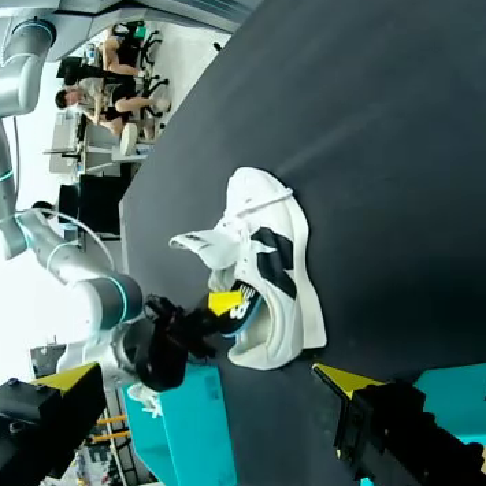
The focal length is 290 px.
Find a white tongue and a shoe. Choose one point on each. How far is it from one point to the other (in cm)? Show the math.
White tongue: pixel (214, 247), depth ≈ 32.5 cm
Shoe: pixel (253, 252), depth ≈ 35.3 cm
Offset across the image ≈ 5.0 cm
Depth offset = 35.3 − 32.5 = 2.8 cm
Distance = √(offset across the image² + depth offset²) = √(5.0² + 2.8²) = 5.7 cm
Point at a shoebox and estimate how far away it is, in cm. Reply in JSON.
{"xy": [184, 444], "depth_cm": 48.7}
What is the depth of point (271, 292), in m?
0.33
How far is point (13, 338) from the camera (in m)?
2.56
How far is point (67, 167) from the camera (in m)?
3.24
